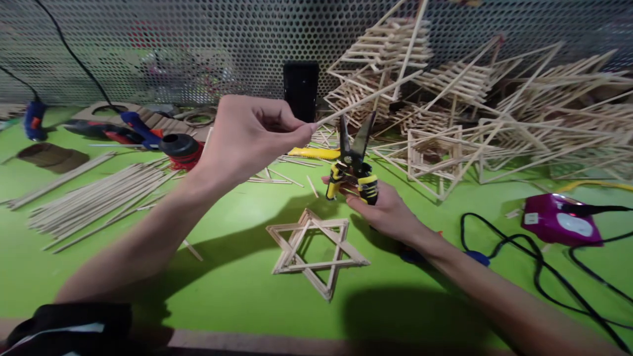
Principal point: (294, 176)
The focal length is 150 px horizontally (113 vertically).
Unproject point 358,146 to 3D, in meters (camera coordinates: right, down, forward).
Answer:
(0.068, -0.042, 0.165)

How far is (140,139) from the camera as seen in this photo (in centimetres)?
34.7

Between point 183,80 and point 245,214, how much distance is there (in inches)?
26.77

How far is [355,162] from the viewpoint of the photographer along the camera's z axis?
17.7 cm

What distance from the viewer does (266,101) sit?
0.408 feet

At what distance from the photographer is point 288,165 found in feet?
1.139

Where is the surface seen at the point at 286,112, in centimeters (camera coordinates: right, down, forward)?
(-0.7, -7.4, 13.4)

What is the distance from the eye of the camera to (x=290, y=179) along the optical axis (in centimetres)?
32.2

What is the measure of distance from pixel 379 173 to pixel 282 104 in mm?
285

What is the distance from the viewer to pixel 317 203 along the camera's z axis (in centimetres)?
29.2

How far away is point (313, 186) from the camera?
0.311 m

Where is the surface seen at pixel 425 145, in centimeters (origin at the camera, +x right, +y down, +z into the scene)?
(27.8, -8.7, 32.9)

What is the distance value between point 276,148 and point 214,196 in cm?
7.3

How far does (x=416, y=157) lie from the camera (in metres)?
0.327

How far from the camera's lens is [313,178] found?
32.2 cm

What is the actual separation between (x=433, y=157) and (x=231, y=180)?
0.445 metres
